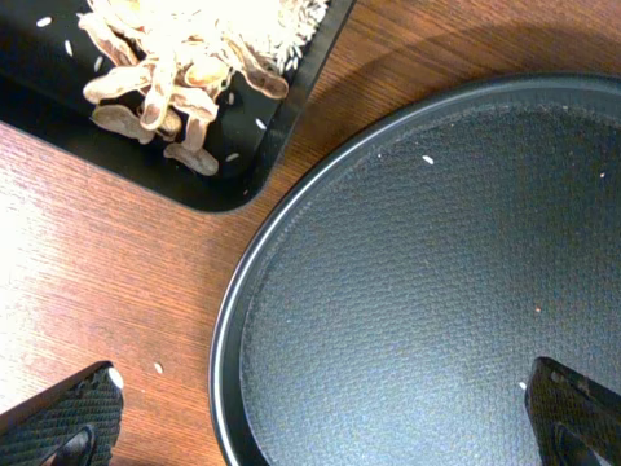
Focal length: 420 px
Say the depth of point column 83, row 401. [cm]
8.2 cm
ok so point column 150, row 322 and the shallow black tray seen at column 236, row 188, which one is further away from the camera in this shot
Point column 150, row 322
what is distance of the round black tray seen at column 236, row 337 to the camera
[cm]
23.9 cm
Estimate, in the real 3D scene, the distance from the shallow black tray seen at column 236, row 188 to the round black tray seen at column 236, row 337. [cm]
8.5 cm
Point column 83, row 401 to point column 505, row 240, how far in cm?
22.7 cm
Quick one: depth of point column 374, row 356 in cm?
26.3 cm
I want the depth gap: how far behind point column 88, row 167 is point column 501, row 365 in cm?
4.9 cm
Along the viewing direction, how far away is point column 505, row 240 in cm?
24.2 cm
